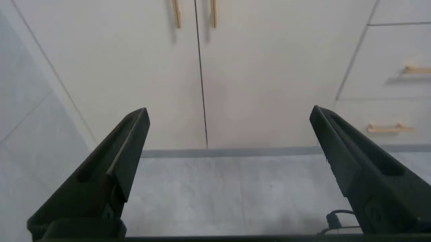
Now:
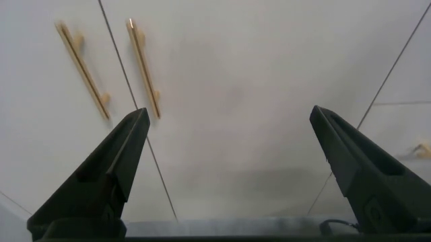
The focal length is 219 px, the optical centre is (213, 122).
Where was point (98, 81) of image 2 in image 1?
[186, 15]
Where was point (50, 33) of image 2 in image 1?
out of view
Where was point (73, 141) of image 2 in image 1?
[155, 65]
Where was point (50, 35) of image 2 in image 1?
out of view
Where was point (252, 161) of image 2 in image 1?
[273, 91]
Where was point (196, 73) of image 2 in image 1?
[246, 12]
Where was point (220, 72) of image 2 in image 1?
[260, 11]
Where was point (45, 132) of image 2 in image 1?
[139, 56]
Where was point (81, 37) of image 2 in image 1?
out of view
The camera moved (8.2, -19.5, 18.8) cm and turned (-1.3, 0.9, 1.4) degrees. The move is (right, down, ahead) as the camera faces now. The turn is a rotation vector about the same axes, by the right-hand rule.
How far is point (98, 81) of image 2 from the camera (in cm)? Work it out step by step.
Same point in image 1: (186, 15)
Lens distortion: small
Corrected for the turn = (186, 15) rotated by (1.3, -0.9, -1.4) degrees = (179, 9)
Shift in x = 179 - 98 = 81 px
Pixels from centre = 179 - 213 = -34 px
Depth = (focal length * move right - pixels from centre * move ahead) / shift = (219 * 8.2 - (-34) * 18.8) / 81 = (1795.8 - (-639.2)) / 81 = 2435 / 81 = 30.1 cm
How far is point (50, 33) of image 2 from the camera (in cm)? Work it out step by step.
Same point in image 1: out of view, so can't triangulate
Depth ≈ 24.9 cm
